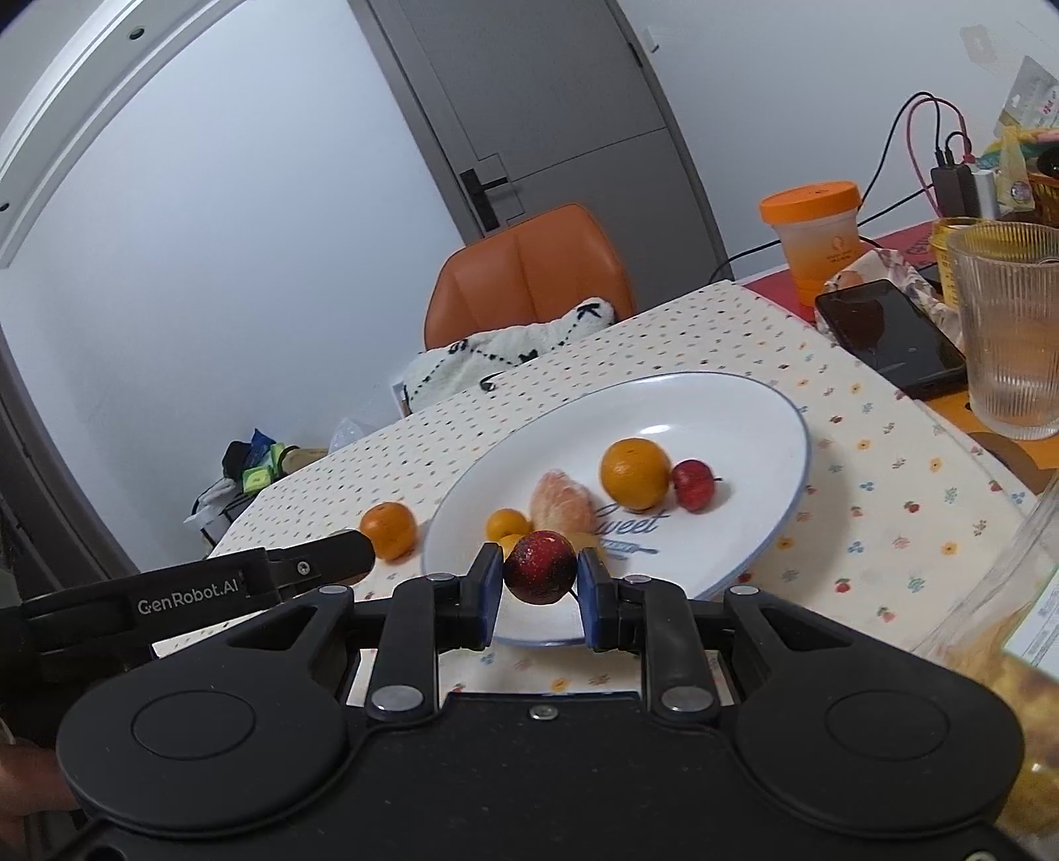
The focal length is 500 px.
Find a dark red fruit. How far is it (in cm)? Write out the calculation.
Position in the image: (542, 563)
Endpoints: (514, 595), (568, 541)
Apparent span = √((568 − 514)² + (595 − 541)²) = 76 px
Actual span ≈ 2.1 cm
Depth = focal length × actual span / apparent span = 500 × 2.1 / 76 = 13.8 cm
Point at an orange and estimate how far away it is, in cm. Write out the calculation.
Position in the image: (634, 467)
Endpoints: (635, 438), (635, 511)
Apparent span = 511 − 438 = 73 px
Actual span ≈ 3.8 cm
Depth = focal length × actual span / apparent span = 500 × 3.8 / 73 = 26.0 cm
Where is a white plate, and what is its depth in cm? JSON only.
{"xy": [729, 422], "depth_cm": 26.5}
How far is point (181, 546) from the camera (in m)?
2.114
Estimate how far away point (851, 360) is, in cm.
27.0
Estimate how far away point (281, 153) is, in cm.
142.7
